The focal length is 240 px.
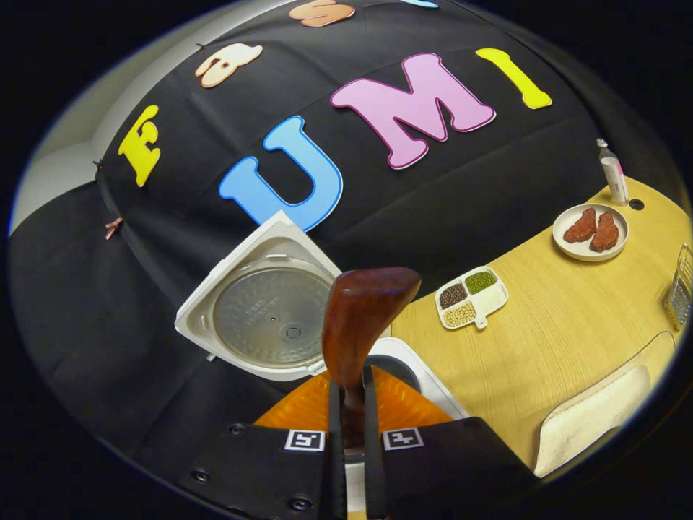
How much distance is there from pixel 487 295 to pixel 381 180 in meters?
0.402

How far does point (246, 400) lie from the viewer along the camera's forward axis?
2.508 ft

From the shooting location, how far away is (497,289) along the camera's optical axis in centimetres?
41.7

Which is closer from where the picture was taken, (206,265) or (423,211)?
(423,211)

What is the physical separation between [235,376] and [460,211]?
114.3 cm

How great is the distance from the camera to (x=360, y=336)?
3.62 inches

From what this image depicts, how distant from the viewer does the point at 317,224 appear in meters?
0.633

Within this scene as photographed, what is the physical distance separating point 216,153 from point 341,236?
502 mm

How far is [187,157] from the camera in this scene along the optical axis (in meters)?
0.566

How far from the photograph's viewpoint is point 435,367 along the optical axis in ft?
1.248

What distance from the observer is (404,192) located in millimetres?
562

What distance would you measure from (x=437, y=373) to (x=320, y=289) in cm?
29.3

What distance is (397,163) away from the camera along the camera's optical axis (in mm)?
527

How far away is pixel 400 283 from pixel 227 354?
0.311m

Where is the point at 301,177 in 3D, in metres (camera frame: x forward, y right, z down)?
(0.577, -0.121, -0.251)

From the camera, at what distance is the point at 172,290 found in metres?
0.728

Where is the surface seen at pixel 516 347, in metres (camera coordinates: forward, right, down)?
(0.288, 0.289, 0.166)

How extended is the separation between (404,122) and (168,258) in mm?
926

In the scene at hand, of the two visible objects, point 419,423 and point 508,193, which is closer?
point 419,423

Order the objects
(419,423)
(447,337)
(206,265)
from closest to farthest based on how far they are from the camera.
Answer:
(419,423) → (447,337) → (206,265)

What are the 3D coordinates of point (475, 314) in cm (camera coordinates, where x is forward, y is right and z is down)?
(40.8, 26.2, 12.5)

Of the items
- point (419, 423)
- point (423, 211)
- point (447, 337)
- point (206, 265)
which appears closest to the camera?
point (419, 423)

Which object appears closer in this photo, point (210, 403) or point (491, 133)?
point (491, 133)
